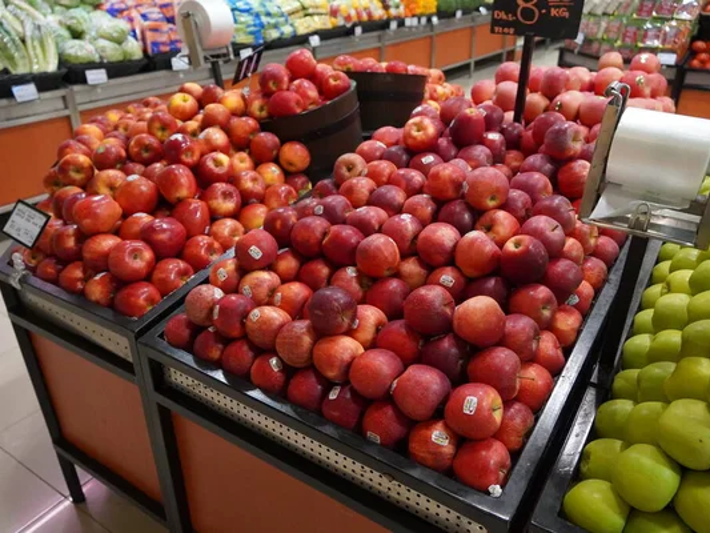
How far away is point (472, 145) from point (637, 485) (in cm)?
108

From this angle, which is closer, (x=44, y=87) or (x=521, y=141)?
(x=521, y=141)

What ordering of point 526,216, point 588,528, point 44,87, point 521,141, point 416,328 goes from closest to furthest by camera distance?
point 588,528 < point 416,328 < point 526,216 < point 521,141 < point 44,87

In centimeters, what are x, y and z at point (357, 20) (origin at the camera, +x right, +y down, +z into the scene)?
(3, -268, 638)

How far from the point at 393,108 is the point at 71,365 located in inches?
69.8

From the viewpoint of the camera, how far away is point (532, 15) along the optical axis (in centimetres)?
168

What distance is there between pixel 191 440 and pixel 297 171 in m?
1.06

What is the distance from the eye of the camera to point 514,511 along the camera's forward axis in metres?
1.03

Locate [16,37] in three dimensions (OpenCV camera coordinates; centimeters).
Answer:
(-229, -155, 398)

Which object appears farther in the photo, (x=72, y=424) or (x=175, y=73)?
(x=175, y=73)

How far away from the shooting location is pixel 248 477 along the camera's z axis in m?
1.50

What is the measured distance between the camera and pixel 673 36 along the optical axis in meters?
4.95

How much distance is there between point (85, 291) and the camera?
1686mm

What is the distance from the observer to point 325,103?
228cm

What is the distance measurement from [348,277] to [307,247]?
0.54ft

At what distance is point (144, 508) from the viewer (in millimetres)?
1903

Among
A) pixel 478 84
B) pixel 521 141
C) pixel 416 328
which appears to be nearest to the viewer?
pixel 416 328

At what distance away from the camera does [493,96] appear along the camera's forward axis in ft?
7.58

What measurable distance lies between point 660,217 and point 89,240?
4.86ft

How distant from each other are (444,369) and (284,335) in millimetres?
359

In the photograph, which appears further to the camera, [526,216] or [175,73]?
[175,73]

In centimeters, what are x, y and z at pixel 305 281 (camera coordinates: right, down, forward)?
(-13, 4, 151)

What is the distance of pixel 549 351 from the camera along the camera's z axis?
1.29 m
